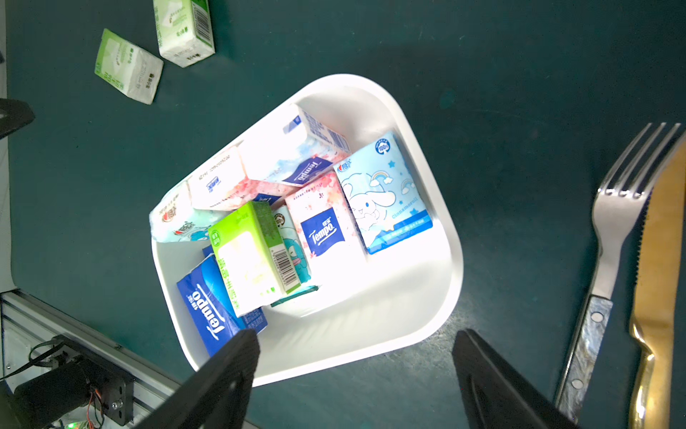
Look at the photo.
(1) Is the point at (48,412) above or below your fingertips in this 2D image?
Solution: Below
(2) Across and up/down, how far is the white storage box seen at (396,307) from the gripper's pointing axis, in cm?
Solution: Right 3.5 cm / down 6.2 cm
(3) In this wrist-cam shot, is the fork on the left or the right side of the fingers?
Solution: Right
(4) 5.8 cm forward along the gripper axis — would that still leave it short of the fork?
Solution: Yep
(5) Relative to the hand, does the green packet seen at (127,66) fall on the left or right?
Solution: Left
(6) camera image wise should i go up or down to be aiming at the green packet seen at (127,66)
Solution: Up
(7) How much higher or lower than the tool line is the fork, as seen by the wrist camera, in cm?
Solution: Up 2.5 cm
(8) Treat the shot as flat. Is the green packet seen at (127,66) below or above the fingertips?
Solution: Above
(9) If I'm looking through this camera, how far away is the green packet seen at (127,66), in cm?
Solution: 27.9 cm
